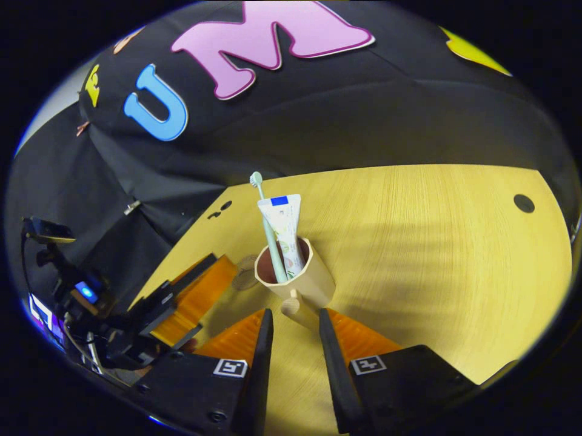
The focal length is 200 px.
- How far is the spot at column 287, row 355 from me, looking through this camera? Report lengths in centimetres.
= 19.8
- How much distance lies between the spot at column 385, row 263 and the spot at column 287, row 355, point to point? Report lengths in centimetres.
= 20.0
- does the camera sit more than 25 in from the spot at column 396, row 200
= No.
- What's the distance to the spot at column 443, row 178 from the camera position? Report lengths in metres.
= 0.306
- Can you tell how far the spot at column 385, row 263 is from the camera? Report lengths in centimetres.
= 24.9
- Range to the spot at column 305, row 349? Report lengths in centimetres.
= 19.7
